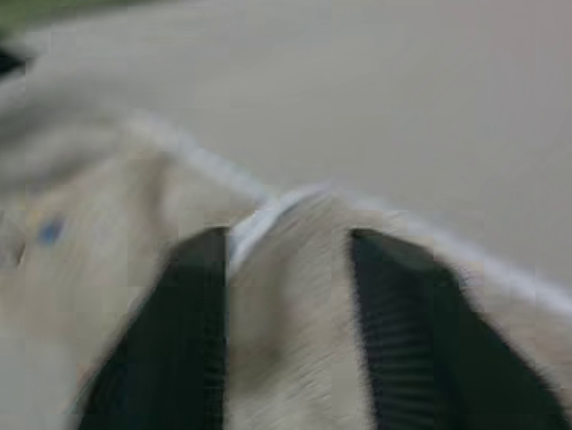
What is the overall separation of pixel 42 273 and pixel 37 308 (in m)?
0.01

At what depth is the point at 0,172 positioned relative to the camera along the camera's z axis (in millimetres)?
280

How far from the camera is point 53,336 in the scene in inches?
8.47

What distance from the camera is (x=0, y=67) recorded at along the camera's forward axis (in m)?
0.27

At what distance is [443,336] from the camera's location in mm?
73

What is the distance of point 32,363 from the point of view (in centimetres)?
21.1

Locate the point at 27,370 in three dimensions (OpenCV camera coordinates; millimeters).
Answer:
(-88, 53, 210)

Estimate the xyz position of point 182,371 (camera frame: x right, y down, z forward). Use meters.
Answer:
(-0.011, 0.017, 0.067)

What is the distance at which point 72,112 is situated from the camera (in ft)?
1.06

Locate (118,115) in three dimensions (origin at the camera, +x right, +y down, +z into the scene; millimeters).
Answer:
(-86, -51, 317)

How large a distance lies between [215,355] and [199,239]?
2.5 cm

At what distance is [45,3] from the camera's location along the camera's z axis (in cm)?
42.6

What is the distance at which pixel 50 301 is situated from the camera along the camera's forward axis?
0.22 metres

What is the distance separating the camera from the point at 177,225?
0.24 metres

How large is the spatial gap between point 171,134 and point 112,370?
240 millimetres
